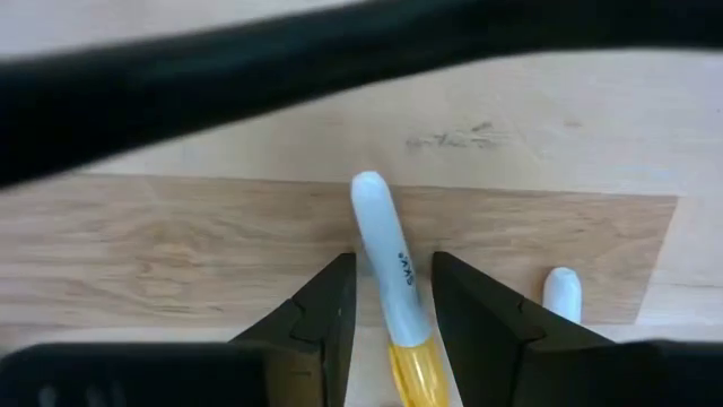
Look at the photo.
* **sideways alignment to the yellow-capped marker at pixel (389, 271):** left by 0.3cm
* **distance camera to the yellow-capped marker at pixel (389, 271):** 9.7cm
